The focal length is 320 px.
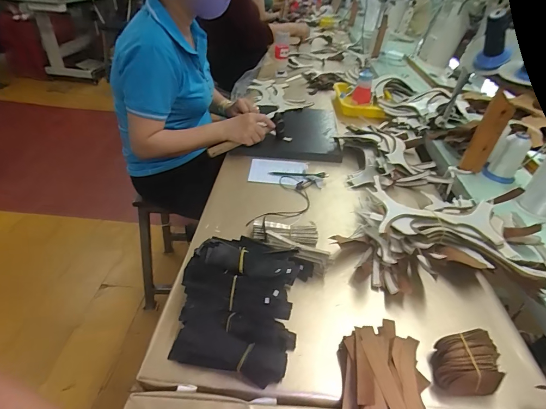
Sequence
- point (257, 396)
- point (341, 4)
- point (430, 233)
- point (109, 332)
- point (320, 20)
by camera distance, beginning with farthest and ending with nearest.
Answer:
point (341, 4) > point (320, 20) > point (109, 332) > point (430, 233) > point (257, 396)

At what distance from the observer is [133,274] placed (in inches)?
52.24

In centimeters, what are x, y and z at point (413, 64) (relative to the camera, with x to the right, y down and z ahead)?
(66.0, -65.6, 148.9)

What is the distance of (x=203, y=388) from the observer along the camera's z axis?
39.0cm

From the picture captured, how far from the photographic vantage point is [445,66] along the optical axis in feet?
4.68

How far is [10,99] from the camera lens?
2211 millimetres

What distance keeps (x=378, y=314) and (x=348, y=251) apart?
12.3cm

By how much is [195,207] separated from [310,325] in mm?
580

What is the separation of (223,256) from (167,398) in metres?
0.18

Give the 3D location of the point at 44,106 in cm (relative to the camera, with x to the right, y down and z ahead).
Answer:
(-160.6, -69.2, 224.2)

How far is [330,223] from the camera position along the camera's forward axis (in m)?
0.64

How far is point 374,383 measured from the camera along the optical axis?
36.8cm

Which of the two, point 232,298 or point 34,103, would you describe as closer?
point 232,298

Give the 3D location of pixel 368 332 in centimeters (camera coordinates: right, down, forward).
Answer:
(12.7, 17.0, 42.4)

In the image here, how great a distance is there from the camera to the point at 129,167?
0.90 m

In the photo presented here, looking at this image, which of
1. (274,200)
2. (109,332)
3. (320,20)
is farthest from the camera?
(320,20)

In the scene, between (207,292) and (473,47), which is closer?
(207,292)

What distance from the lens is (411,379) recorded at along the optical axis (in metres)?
0.38

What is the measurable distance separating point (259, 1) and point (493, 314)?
1.93 m

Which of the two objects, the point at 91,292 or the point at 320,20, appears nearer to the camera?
the point at 91,292

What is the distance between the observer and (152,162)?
0.87 m

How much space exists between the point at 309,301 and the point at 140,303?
0.97m

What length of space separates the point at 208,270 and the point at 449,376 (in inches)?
13.12
